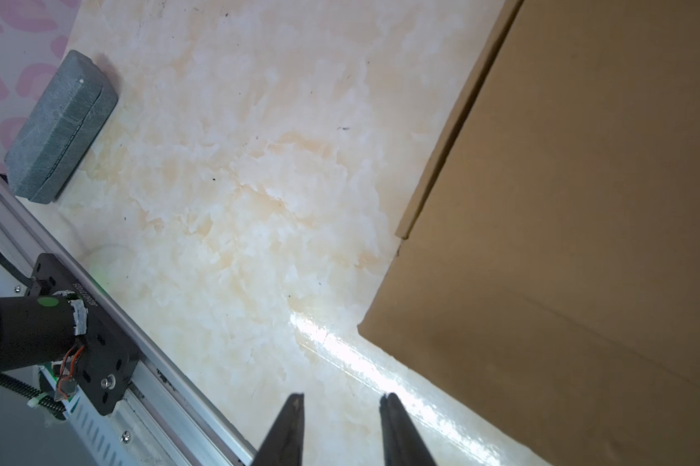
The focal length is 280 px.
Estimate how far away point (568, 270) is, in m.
0.109
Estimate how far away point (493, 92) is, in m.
0.122
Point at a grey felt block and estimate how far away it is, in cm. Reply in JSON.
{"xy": [60, 129], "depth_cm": 29.7}
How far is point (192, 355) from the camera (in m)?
0.245
